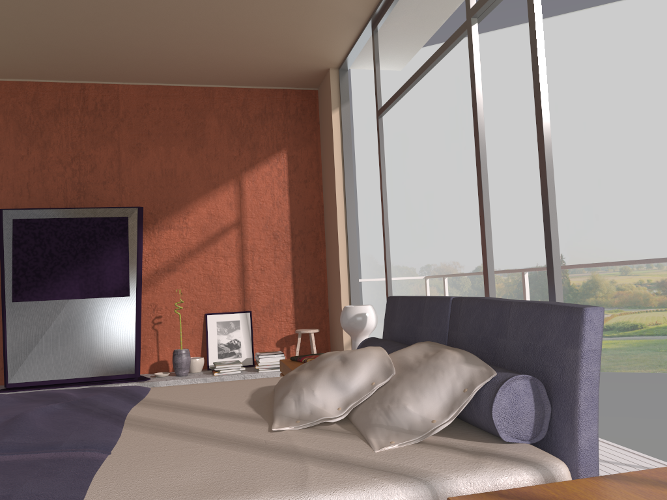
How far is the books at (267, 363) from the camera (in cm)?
550.8
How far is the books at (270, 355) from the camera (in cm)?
551.8
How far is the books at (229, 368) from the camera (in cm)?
543.7
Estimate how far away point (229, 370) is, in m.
5.440
